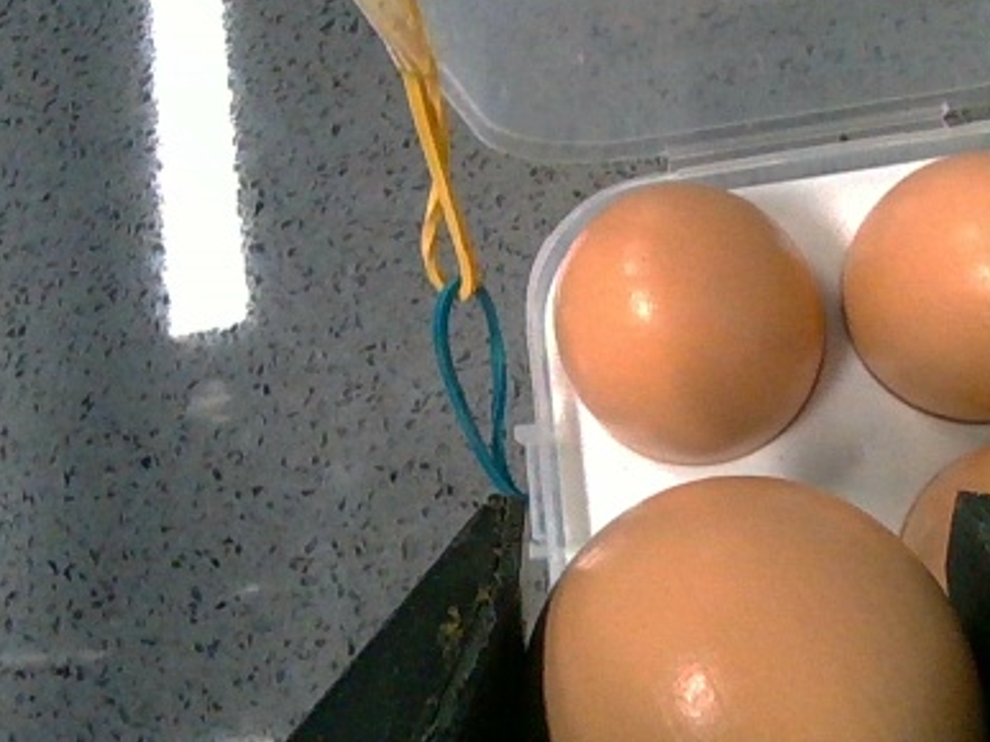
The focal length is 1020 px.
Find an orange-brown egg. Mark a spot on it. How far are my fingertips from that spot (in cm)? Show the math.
Where the fingertips would meet: pixel (713, 533), depth ≈ 10.0 cm
Orange-brown egg: pixel (986, 277), depth ≈ 13.9 cm
Ahead = object depth - fingertip depth = 13.9 - 10.0 = 3.9 cm
Right of the fingertips ≈ 4.0 cm
Down from the fingertips ≈ -2.6 cm
Distance = sqrt(ahead^2 + right^2 + down^2) = sqrt(3.9^2 + 4.0^2 + (-2.6)^2) = 6.2 cm
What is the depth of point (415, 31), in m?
0.119
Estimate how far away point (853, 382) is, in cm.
16.0
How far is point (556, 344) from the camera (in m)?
0.166
